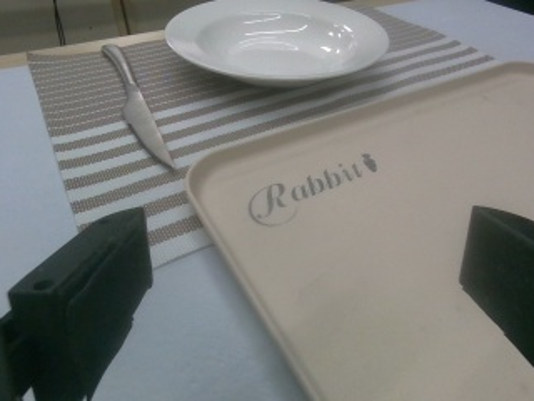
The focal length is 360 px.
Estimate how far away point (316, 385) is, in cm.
15.1
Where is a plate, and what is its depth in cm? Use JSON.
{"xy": [269, 42], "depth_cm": 39.3}
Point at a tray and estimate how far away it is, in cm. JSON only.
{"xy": [332, 203], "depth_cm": 22.5}
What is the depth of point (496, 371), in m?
0.157
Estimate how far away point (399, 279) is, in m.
0.187
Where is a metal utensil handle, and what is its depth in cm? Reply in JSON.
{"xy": [112, 50], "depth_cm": 37.1}
